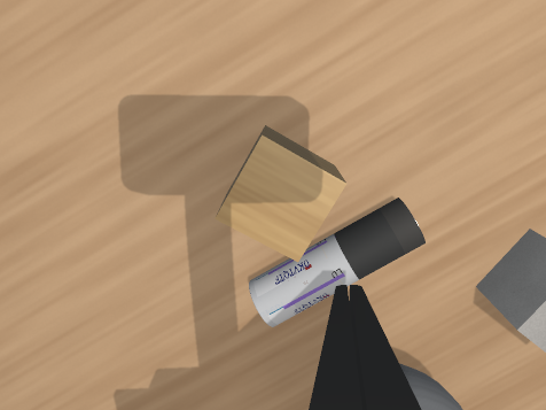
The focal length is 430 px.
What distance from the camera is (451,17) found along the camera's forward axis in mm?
155

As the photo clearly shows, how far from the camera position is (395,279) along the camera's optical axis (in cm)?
18.6

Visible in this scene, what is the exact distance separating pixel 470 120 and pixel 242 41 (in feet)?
0.314

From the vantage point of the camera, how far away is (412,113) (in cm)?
16.6

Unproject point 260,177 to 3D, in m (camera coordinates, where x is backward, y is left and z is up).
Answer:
(-0.141, 0.004, 0.009)

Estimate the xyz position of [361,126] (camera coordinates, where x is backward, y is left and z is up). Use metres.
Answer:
(-0.168, -0.036, 0.031)

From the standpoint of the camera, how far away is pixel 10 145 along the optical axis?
0.172m

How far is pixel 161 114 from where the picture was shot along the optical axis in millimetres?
168

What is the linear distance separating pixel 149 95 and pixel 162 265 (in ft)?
0.229

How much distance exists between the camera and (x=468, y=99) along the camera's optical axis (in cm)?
16.4

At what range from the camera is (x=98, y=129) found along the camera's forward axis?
0.557 feet

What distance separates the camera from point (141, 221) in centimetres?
18.0

